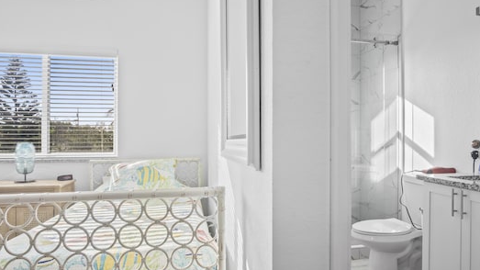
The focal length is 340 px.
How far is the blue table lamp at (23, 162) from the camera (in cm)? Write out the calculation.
Endpoints: (24, 142), (24, 182)
Physical size ≈ 35.9 cm
Apparent size = 182 - 142 = 40 px
Depth = focal length * physical size / apparent size = 340 * 35.9 / 40 = 305.1 cm
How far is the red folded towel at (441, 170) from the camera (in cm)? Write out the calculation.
Endpoints: (422, 170), (456, 169)
Physical size ≈ 22.2 cm
Apparent size = sqrt((456 - 422)^2 + (170 - 169)^2) = 34 px
Depth = focal length * physical size / apparent size = 340 * 22.2 / 34 = 222.0 cm
